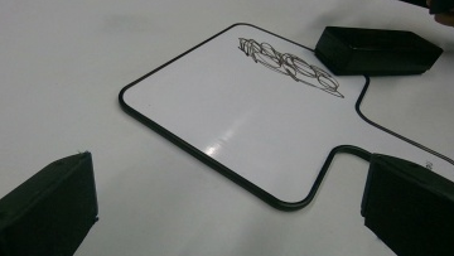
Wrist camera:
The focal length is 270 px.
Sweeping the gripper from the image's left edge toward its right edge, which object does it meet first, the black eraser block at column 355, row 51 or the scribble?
the scribble
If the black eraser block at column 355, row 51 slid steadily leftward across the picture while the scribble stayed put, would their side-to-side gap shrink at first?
yes
